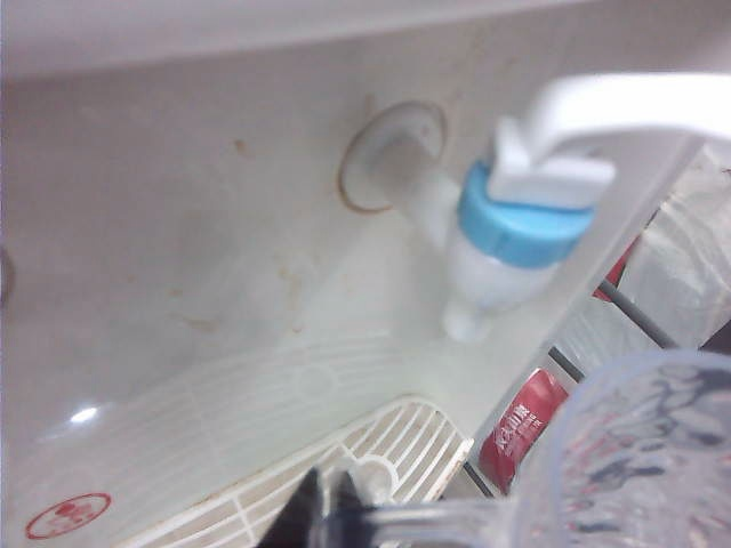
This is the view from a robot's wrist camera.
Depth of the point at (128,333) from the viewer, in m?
Looks like 0.126 m.
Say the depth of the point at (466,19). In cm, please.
Its depth is about 11.4 cm.
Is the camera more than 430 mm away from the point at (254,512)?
nope
